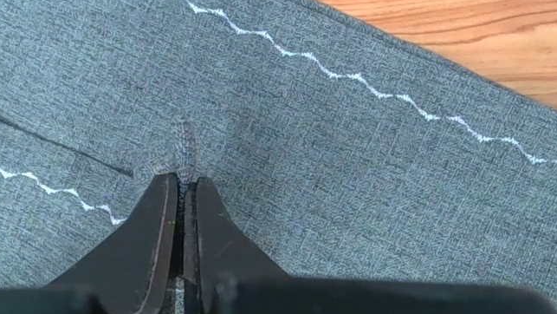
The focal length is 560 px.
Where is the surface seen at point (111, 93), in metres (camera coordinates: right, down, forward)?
(-0.081, -0.031, 0.258)

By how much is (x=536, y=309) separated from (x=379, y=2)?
24.0 centimetres

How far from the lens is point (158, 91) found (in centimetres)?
25.8

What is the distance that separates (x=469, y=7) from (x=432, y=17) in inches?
0.63

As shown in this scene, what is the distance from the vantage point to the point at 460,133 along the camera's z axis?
0.260 meters

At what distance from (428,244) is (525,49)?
9.5cm

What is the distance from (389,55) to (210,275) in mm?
194

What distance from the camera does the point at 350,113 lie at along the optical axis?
0.854 ft

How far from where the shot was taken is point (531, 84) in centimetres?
26.3

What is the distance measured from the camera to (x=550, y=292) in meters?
0.257

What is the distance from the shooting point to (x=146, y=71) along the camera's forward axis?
25.9 cm

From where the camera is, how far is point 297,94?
0.853 ft

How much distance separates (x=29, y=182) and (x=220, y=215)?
0.179 meters

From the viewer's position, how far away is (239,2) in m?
0.258

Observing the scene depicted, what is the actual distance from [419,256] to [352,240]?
29mm

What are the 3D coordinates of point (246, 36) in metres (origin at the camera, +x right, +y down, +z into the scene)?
(-0.016, -0.056, 0.258)

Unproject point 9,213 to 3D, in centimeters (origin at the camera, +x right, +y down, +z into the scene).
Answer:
(-13.1, 2.8, 25.6)

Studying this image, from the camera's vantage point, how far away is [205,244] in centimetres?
9.6
